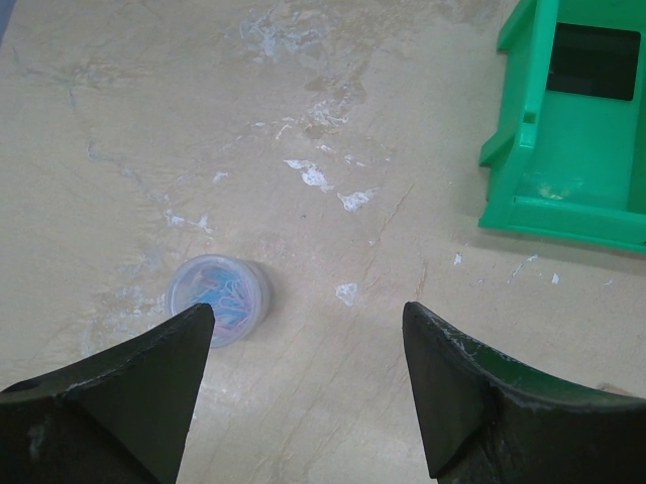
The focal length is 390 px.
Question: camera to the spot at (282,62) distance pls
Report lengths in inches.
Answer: 12.2 in

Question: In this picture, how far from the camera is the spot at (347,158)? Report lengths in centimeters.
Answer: 30.1 cm

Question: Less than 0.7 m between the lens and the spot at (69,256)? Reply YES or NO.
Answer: YES

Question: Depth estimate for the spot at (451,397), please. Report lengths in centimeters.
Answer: 9.3 cm

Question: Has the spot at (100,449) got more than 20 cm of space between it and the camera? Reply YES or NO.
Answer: NO

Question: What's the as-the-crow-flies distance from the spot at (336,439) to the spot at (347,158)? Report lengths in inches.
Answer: 8.2 in

